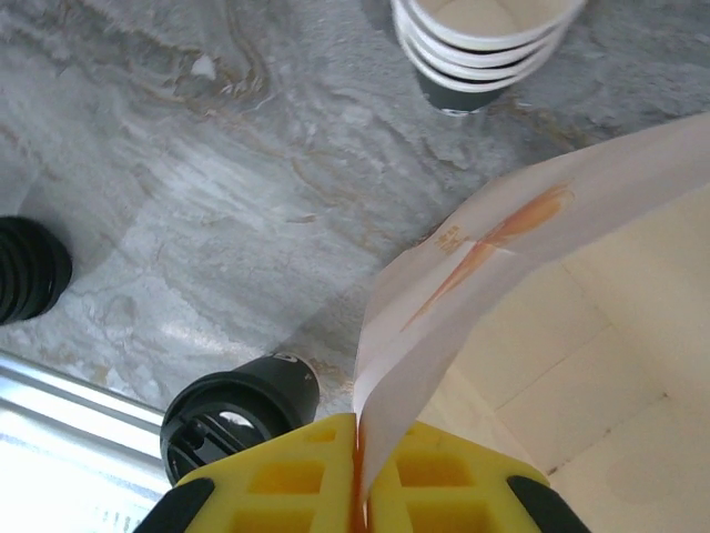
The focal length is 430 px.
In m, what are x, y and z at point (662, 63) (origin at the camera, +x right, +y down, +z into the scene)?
(0.218, -0.145, 0.305)

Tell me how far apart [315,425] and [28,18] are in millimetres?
467

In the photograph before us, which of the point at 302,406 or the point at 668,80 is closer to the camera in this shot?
the point at 302,406

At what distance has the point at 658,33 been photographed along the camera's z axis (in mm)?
304

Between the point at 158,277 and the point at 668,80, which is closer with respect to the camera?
the point at 668,80

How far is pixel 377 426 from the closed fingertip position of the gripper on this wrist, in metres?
0.016

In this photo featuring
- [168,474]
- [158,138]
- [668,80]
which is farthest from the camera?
[158,138]

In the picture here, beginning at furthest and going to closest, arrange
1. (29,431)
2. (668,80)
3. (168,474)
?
(29,431)
(668,80)
(168,474)

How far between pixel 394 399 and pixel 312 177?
0.947 feet

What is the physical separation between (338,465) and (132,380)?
0.378 metres

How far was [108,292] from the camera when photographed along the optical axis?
379 millimetres

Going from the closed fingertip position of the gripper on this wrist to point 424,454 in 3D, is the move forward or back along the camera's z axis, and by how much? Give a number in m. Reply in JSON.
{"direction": "back", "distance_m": 0.022}

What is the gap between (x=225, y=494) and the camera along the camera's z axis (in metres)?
0.060

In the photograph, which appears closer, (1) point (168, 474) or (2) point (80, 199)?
(1) point (168, 474)

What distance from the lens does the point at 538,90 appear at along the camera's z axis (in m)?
0.318

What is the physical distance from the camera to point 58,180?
1.240ft

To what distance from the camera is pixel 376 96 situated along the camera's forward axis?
1.099 feet

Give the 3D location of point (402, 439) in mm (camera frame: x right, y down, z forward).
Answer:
(8, 30, 75)

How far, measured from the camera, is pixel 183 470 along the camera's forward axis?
246 mm

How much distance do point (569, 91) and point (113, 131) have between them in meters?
0.368

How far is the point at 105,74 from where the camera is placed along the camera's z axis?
36.5 cm

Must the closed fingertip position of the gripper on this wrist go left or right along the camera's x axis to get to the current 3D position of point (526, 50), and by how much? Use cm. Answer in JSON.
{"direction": "right", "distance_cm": 7.3}

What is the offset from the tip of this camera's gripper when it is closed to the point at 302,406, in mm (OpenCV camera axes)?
(-35, 53, 180)

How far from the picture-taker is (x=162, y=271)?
370 mm

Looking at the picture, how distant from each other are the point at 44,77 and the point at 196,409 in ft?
1.090

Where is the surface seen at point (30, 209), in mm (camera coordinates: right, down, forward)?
(-292, -52, 384)

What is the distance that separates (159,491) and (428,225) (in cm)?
33.5
